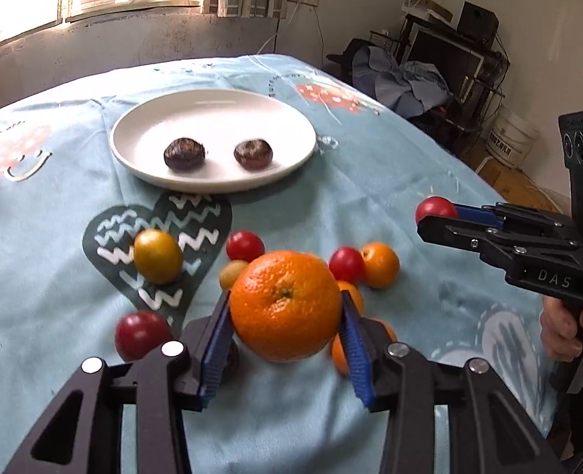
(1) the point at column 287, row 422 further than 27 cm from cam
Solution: no
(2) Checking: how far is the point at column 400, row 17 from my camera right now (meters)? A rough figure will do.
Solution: 1.17 m
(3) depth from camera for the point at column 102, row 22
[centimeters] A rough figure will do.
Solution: 59 cm
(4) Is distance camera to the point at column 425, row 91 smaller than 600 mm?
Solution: no
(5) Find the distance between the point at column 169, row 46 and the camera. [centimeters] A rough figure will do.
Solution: 84 cm
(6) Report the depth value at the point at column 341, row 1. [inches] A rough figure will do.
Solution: 40 in
